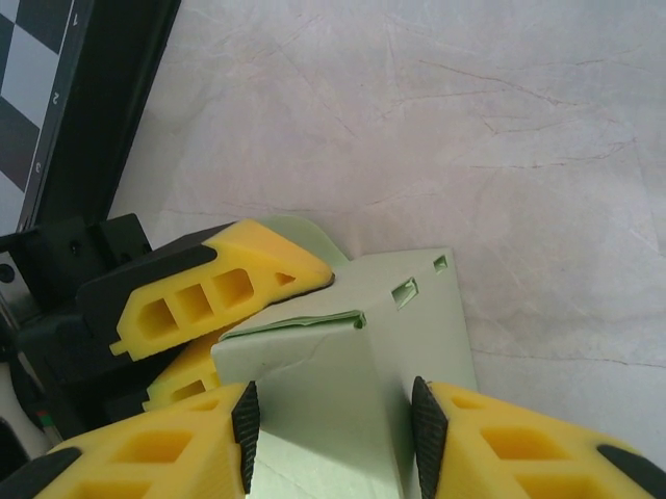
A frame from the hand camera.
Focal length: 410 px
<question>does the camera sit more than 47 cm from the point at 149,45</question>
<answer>nope</answer>
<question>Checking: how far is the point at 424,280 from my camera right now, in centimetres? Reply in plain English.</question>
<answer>Somewhere near 13 cm.</answer>
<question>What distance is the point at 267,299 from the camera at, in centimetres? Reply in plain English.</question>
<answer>Maybe 12 cm.</answer>
